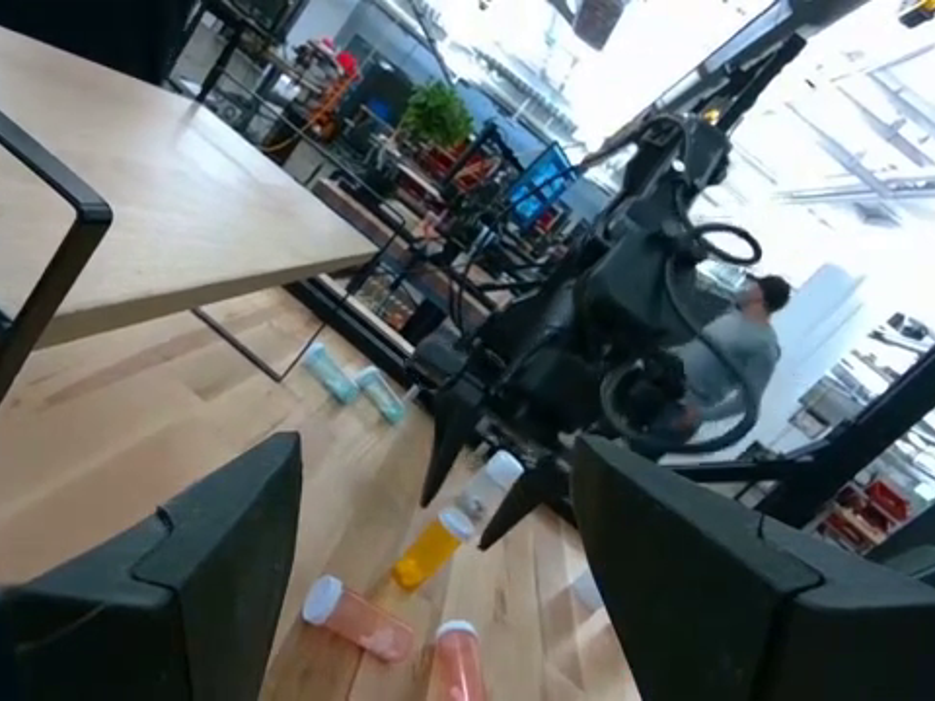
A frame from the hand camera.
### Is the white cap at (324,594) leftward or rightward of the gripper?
Easy: left.

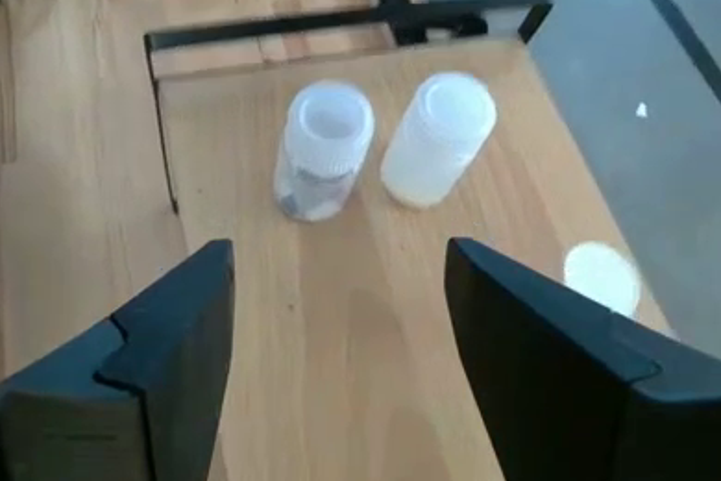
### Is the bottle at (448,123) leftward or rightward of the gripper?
Easy: right.

